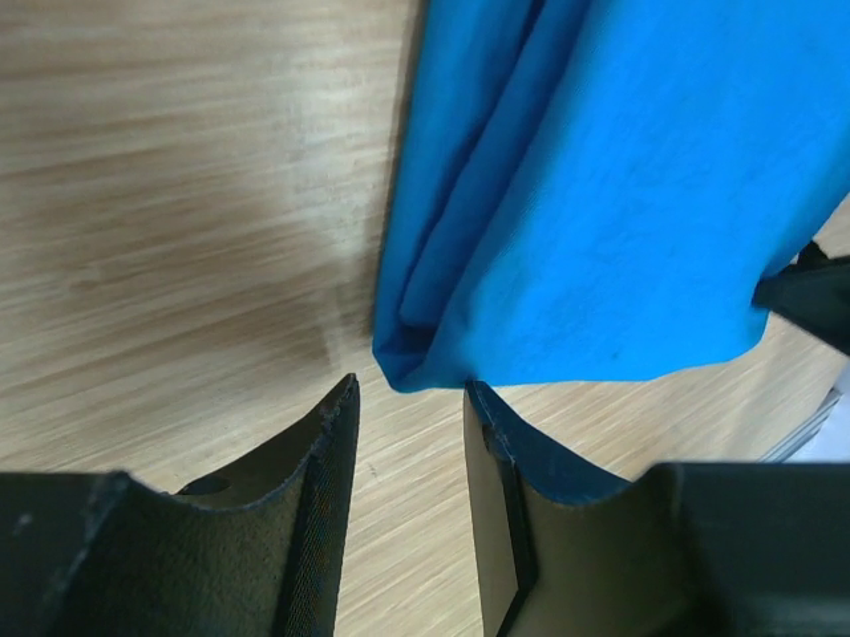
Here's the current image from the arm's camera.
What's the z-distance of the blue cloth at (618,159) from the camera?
Around 16.4 centimeters
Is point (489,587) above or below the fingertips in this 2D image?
Below
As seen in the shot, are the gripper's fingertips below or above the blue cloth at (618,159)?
Below
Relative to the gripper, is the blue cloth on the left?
Nope
